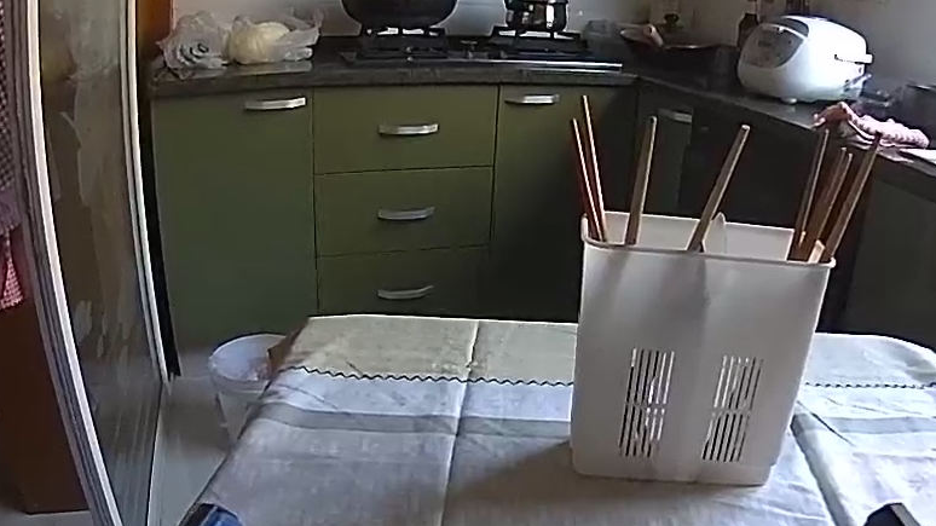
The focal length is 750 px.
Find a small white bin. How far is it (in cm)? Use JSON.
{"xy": [693, 347], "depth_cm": 42.4}
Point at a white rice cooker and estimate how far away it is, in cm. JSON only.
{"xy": [795, 58], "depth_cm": 161.9}
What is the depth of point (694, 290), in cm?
40.8
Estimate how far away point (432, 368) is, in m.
0.585
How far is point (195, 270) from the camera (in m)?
1.734
